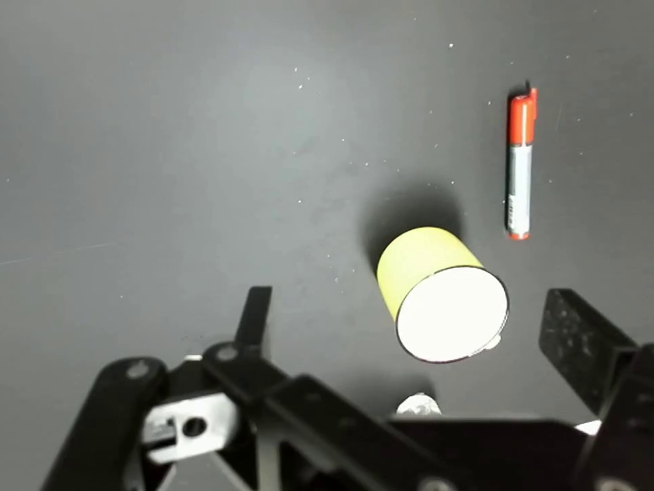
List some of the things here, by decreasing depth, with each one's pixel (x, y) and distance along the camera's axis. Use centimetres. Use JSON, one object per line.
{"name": "red marker pen", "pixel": [523, 108], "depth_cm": 40.6}
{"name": "yellow cup", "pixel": [444, 306], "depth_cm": 40.1}

